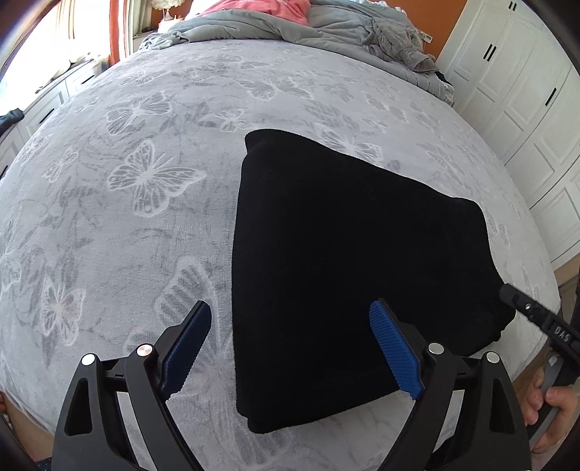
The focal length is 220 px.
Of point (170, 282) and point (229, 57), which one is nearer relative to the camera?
point (170, 282)

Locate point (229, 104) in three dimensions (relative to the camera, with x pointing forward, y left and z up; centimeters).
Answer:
(29.1, 9.6, 21.7)

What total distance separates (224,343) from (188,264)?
0.067 meters

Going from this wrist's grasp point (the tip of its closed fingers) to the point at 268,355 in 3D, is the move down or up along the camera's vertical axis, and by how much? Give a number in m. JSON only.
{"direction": "down", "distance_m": 0.028}

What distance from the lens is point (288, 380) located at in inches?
4.36

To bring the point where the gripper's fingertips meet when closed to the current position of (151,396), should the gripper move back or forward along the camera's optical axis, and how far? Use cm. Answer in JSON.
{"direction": "back", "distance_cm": 8.6}

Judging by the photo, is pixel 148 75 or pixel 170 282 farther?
pixel 148 75

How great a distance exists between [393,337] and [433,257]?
0.139 meters

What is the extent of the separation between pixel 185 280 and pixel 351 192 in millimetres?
148

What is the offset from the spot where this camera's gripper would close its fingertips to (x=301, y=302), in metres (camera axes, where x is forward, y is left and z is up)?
(0.001, -0.006, 0.000)

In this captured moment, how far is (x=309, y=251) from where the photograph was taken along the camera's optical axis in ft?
0.477

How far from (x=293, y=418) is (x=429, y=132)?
2.082 feet

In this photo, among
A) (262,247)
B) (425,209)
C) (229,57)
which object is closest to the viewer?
(262,247)

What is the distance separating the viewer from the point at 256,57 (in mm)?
477

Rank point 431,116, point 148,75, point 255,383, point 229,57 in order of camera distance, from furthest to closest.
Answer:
point 431,116, point 229,57, point 148,75, point 255,383

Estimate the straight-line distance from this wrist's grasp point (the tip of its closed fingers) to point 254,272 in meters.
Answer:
0.029

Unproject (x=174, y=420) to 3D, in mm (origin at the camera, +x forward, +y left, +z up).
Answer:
(102, 80, -120)

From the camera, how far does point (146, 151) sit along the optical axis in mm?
209

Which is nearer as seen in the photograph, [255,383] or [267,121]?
[255,383]

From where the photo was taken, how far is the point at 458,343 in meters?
0.157

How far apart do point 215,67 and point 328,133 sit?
1.141ft

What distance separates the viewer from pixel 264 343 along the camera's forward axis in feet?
0.384

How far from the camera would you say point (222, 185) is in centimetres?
20.7

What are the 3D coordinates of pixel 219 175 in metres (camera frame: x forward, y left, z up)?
(0.212, 0.073, 0.068)

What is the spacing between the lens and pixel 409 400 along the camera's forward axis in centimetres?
14.1

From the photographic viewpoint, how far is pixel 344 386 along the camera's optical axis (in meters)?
0.118

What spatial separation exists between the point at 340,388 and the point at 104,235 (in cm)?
22.5
